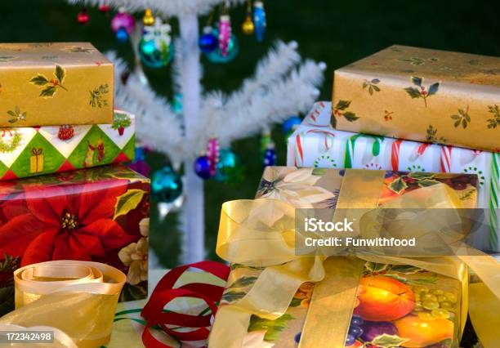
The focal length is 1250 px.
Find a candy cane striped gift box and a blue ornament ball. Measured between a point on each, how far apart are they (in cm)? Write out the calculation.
Candy cane striped gift box: at (396, 158), depth ~ 141.8 cm
Blue ornament ball: at (166, 185), depth ~ 182.3 cm
Difference across the image ~ 29.1 cm
Depth difference = 182.3 - 141.8 = 40.5 cm
Straight-line distance = sqrt(difference across the image**2 + depth difference**2) = sqrt(29.1**2 + 40.5**2) = 49.9 cm
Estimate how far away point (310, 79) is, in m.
1.811
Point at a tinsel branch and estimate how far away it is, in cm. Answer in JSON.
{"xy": [258, 106], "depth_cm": 181.7}
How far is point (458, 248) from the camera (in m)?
1.308
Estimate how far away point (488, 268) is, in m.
1.306
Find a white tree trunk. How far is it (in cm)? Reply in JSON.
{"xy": [191, 118], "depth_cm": 184.3}
